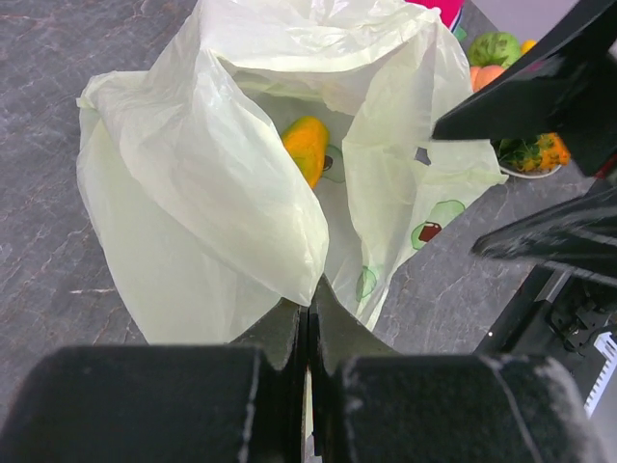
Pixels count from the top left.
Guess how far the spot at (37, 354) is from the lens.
321mm

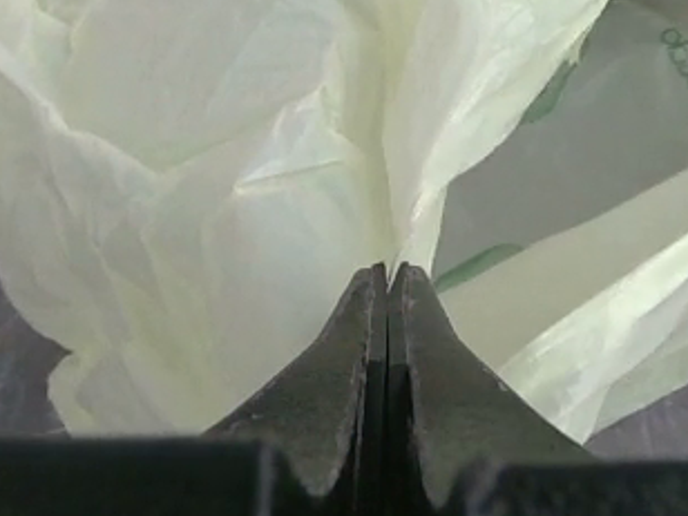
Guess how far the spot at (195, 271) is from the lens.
199mm

